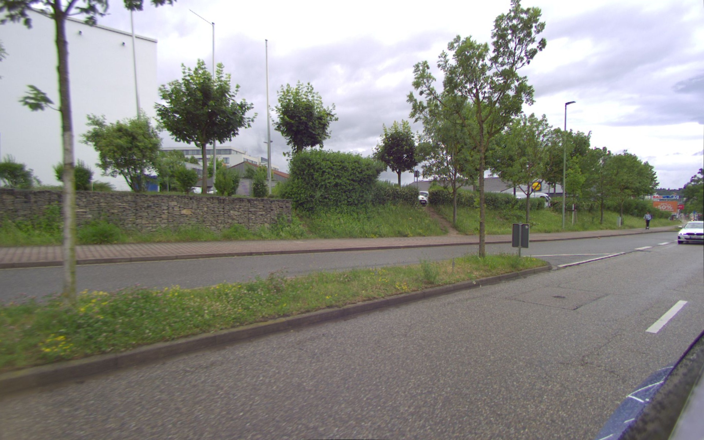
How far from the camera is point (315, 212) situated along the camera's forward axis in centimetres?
1731

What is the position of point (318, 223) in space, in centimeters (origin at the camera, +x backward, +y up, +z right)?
(-1666, -34, -133)

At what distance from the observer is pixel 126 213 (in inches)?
471

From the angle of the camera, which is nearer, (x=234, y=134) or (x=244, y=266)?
(x=244, y=266)

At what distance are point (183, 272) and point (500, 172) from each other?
111ft

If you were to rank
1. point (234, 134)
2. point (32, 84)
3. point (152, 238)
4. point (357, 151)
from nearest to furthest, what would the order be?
point (32, 84) → point (152, 238) → point (234, 134) → point (357, 151)

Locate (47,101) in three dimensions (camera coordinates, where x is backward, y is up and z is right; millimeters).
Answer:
(-3974, 1204, -3273)

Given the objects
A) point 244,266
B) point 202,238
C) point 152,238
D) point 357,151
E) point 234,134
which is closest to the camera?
point 244,266

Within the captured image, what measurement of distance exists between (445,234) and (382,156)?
6.77m

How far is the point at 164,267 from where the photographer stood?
7.80m

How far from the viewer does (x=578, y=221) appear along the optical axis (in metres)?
34.0

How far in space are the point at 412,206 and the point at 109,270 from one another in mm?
18241

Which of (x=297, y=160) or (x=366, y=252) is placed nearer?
(x=366, y=252)

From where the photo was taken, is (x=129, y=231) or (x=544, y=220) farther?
(x=544, y=220)

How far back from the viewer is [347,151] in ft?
59.9

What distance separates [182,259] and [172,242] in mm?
2891

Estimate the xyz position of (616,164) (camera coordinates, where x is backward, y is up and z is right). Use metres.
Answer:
(-39.93, 5.42, 29.52)

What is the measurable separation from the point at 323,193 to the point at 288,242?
4.83m

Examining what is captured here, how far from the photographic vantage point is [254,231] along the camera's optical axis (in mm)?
14291

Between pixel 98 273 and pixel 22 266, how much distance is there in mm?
1713

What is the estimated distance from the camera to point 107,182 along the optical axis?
60.0 feet

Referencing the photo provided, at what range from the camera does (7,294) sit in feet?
17.3

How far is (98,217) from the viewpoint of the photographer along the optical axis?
37.6ft
